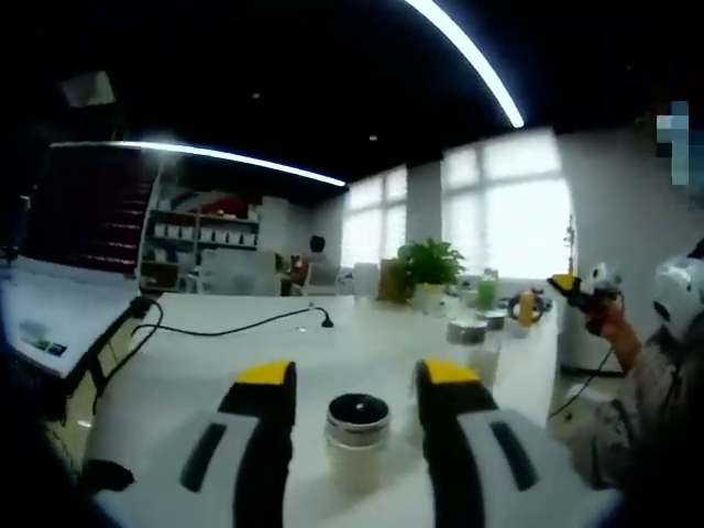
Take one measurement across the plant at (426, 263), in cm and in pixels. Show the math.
True size ~ 30.7 cm
Edge pixels: (404, 267), (462, 257)
Apparent size = sqrt((462 - 404)**2 + (267 - 257)**2) = 59 px
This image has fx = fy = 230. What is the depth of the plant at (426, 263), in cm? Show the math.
Depth = focal length * true size / apparent size = 230 * 30.7 / 59 = 119.7 cm
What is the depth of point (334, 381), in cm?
33.1
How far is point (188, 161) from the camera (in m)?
3.601
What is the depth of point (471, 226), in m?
2.595
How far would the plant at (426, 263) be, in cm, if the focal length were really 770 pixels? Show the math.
Depth = focal length * true size / apparent size = 770 * 30.7 / 59 = 400.7 cm
